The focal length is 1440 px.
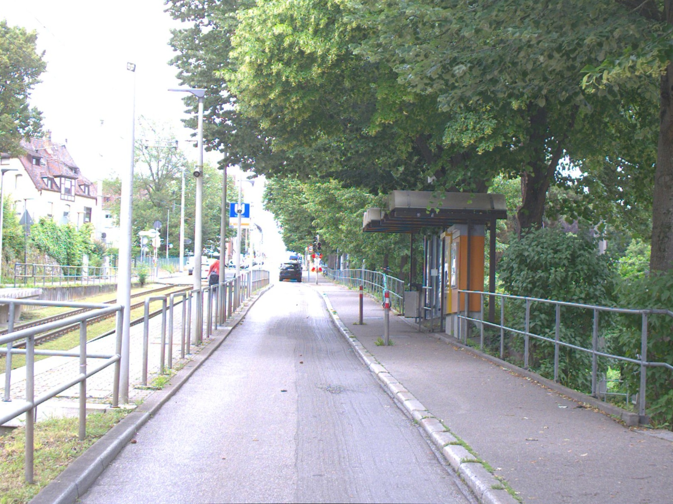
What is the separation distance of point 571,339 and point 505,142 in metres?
3.12

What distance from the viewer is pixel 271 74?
23002 mm

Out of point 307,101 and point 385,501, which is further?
point 307,101

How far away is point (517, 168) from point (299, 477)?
556 inches

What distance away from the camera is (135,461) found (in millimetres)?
10213

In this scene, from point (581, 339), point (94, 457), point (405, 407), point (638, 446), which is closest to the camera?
point (94, 457)

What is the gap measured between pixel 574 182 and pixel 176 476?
14319mm

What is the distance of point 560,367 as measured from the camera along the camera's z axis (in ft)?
65.8

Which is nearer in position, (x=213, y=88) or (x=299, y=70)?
(x=299, y=70)

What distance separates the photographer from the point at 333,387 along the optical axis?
56.2ft

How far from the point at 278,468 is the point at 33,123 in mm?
71638

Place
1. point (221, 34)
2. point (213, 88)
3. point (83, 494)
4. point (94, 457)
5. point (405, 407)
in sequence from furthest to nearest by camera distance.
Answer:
point (221, 34) > point (213, 88) > point (405, 407) > point (94, 457) > point (83, 494)

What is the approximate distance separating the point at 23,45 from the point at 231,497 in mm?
73783

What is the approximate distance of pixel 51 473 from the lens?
9.27 m

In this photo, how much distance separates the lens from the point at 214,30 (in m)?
29.9

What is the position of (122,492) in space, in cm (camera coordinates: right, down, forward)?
(-133, 149, 896)

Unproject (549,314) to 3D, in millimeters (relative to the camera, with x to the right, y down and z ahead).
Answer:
(2984, 878, 20291)

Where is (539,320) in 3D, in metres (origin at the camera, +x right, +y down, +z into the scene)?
(2.86, 0.95, 20.37)

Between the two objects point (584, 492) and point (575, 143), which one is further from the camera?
point (575, 143)

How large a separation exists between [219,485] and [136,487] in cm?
53

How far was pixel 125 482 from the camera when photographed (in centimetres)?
930

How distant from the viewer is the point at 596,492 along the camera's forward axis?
8.31m

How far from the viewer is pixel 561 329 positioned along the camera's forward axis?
2030cm
